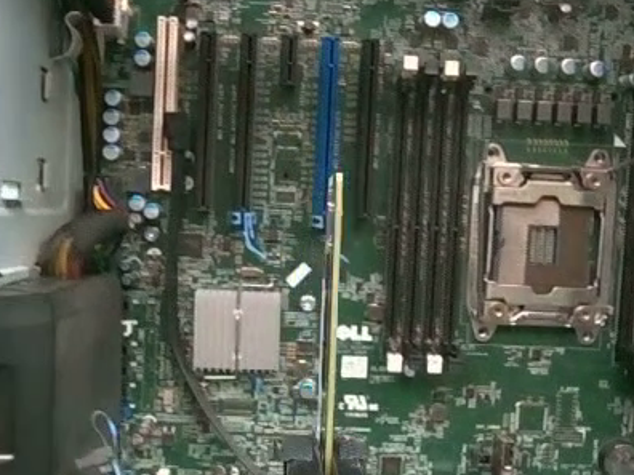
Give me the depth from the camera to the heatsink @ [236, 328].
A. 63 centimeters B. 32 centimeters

B

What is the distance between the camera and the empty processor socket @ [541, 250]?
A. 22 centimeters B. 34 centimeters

B

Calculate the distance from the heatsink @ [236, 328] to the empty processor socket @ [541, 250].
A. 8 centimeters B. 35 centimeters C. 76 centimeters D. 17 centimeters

D

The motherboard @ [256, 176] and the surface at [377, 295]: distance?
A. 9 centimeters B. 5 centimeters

A

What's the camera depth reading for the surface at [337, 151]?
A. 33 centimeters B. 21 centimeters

A

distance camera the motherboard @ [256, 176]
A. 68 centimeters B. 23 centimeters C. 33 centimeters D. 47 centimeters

C

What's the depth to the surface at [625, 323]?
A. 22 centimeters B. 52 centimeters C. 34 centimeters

C

